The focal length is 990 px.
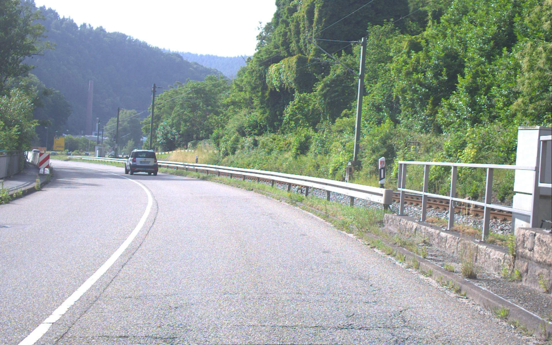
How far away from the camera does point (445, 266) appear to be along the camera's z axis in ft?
42.4

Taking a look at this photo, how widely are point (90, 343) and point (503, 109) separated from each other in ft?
119

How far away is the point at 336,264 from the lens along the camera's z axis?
46.1ft

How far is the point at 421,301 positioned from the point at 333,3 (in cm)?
6762

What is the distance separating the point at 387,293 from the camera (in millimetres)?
11124

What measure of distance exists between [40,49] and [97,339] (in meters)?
61.3

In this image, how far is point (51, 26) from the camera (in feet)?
256

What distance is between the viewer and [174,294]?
426 inches

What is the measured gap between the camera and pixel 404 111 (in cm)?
5484

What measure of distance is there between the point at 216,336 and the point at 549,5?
37989 millimetres

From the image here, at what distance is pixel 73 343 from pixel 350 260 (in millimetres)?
7065

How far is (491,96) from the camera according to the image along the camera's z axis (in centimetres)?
4256

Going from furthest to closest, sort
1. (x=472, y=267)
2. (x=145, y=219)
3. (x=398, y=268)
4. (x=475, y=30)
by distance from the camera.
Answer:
(x=475, y=30)
(x=145, y=219)
(x=398, y=268)
(x=472, y=267)

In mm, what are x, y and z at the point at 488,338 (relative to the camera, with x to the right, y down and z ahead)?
(1822, 1434, 8372)

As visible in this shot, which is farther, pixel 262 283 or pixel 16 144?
pixel 16 144

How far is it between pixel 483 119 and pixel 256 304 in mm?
34394

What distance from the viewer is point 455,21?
5154cm

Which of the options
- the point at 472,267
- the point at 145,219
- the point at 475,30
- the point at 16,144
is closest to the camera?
the point at 472,267

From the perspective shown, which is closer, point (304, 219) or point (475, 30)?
point (304, 219)

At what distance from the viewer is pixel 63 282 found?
11688 millimetres

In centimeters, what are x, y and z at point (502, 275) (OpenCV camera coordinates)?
(276, 127, 1187)

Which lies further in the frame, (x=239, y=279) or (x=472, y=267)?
(x=239, y=279)

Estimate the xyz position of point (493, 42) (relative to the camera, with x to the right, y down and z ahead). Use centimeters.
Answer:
(978, -562, 4402)
